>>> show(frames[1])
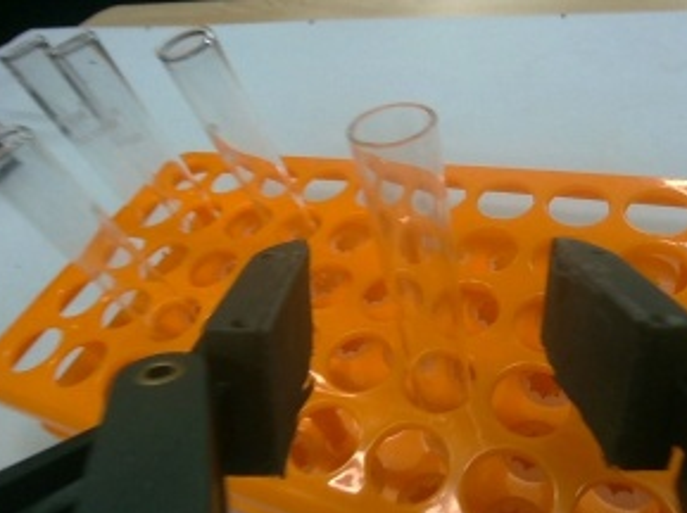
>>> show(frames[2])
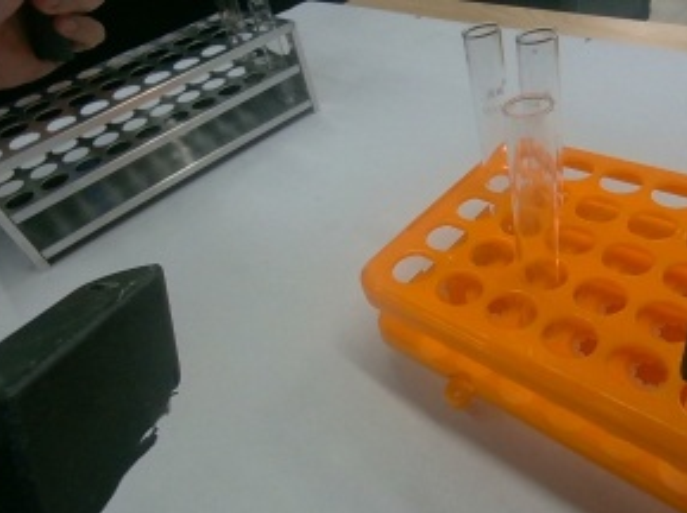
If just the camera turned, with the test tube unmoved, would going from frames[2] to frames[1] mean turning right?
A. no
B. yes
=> B.
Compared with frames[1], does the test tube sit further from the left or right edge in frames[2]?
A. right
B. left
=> B.
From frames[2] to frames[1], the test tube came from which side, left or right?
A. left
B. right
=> B.
